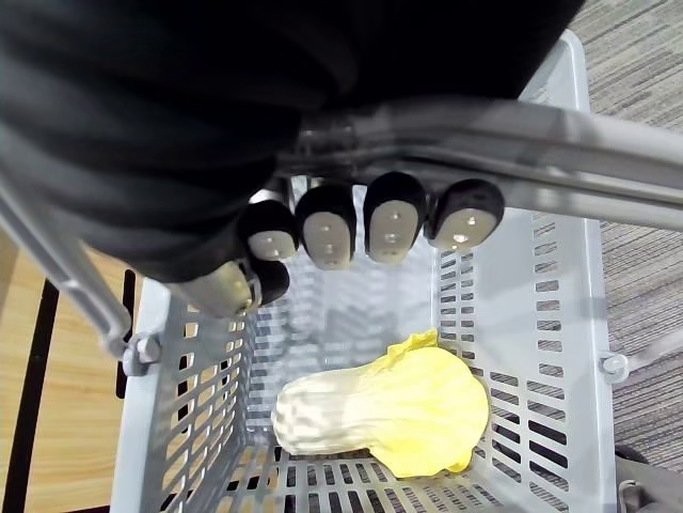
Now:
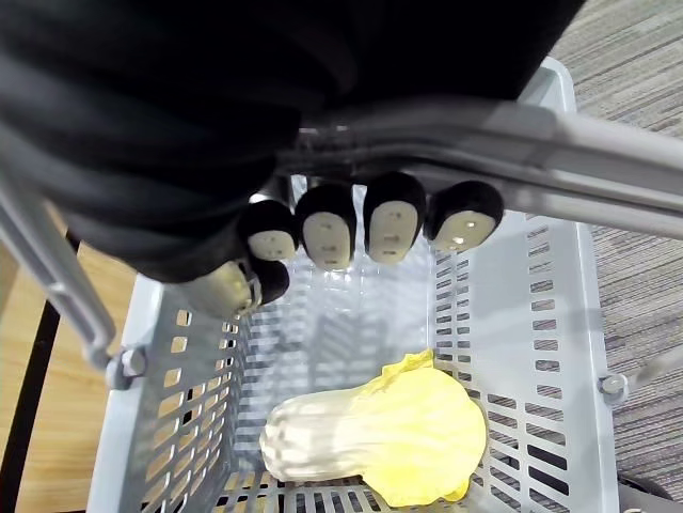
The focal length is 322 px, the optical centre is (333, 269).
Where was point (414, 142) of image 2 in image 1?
on the gripper
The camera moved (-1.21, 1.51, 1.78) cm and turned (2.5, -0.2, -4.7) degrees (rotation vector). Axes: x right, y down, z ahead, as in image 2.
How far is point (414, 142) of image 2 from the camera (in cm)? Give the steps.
Match in image 1: it moves with the camera, so can't triangulate
Depth by eye ≈ 7.4 cm
